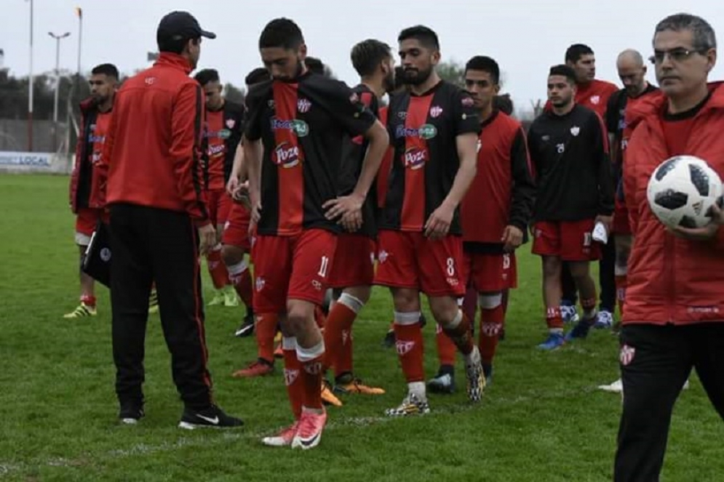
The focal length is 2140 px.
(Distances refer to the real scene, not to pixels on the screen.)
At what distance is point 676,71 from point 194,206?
4800mm

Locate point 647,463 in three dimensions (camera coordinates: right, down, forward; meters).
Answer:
(1.06, 0.83, 7.92)

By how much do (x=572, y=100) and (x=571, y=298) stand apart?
412 centimetres

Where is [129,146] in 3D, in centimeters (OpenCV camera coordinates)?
(-134, -55, 1237)

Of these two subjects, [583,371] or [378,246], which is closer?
[378,246]

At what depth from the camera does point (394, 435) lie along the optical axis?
482 inches

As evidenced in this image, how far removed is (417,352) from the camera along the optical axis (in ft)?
44.8

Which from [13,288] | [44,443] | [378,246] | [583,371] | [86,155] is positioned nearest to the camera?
[44,443]

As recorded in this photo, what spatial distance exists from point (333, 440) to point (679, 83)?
4453 millimetres

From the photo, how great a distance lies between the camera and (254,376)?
52.1 ft

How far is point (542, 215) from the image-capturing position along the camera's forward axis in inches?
762

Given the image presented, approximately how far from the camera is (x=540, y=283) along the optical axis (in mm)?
29375

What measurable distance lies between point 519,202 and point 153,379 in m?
2.96

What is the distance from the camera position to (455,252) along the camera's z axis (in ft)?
44.5

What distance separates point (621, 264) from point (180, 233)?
22.8 feet

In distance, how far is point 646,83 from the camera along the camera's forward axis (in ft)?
61.5

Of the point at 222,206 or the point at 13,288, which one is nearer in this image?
the point at 222,206

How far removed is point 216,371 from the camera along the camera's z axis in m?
16.4

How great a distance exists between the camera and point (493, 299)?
51.3 feet

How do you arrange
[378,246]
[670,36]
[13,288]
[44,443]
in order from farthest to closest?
1. [13,288]
2. [378,246]
3. [44,443]
4. [670,36]

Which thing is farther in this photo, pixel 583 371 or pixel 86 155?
pixel 86 155

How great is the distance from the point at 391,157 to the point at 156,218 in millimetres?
3205

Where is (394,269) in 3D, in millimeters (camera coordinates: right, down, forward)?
(207, 179, 13492)
